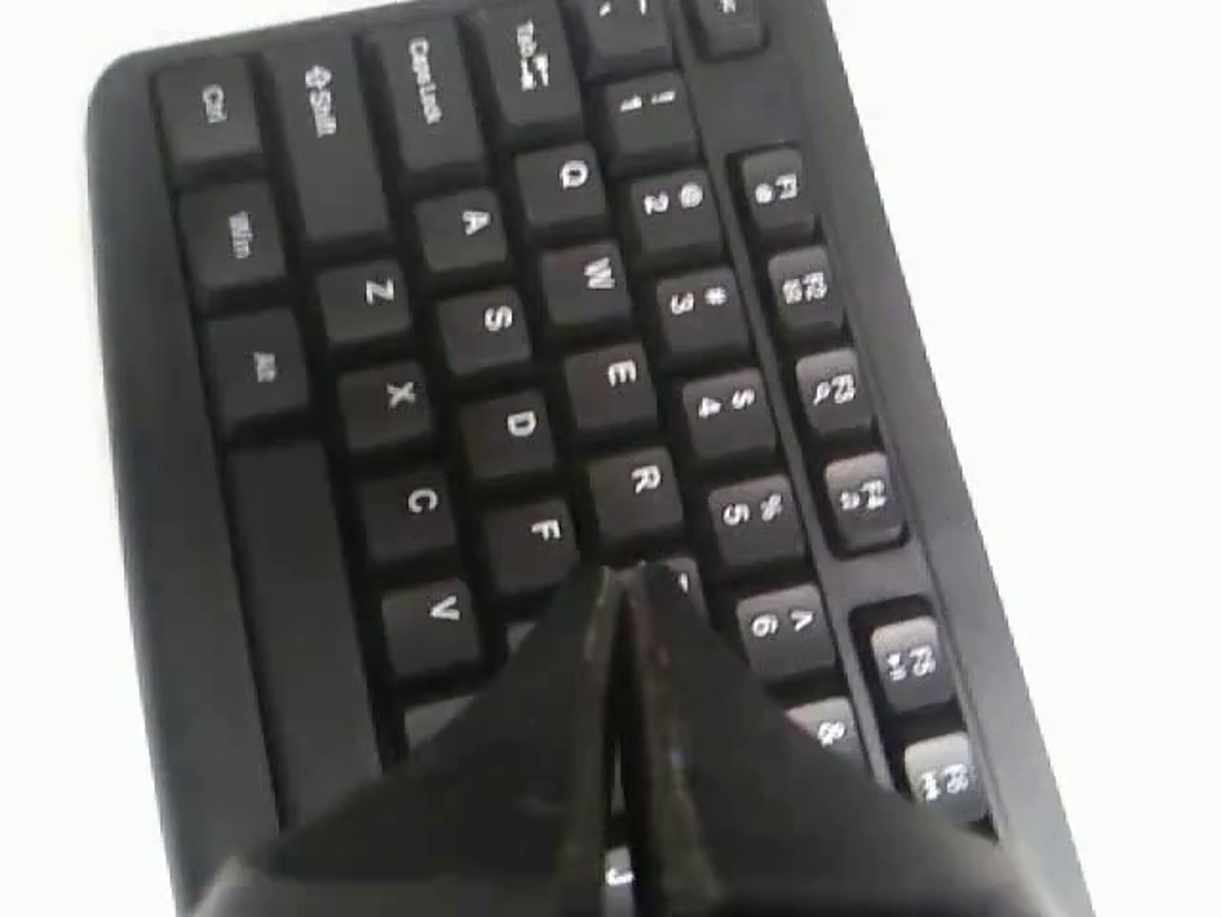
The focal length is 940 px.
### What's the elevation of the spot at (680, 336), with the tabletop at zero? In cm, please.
1.7

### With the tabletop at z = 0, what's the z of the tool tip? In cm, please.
4.8

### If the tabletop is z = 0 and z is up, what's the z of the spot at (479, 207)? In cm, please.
1.6

